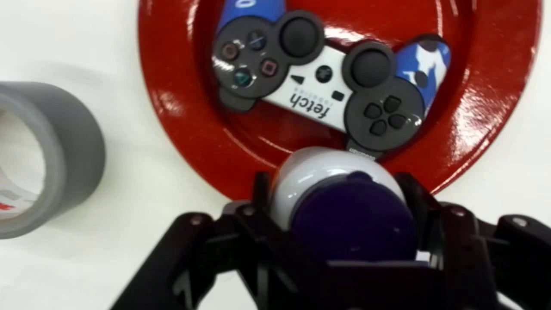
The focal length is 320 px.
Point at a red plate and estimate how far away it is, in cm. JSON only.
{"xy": [232, 144], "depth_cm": 22.6}
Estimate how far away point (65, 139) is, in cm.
20.8
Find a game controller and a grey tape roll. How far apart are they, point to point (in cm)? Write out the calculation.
Game controller: pixel (364, 91), depth ≈ 19.5 cm
Grey tape roll: pixel (56, 116), depth ≈ 20.9 cm
Offset across the image ≈ 20.0 cm
Depth offset = 20.9 - 19.5 = 1.4 cm
Straight-line distance = sqrt(offset across the image^2 + depth offset^2) = sqrt(20.0^2 + 1.4^2) = 20.0 cm
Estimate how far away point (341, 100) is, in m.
0.199
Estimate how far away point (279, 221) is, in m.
0.142
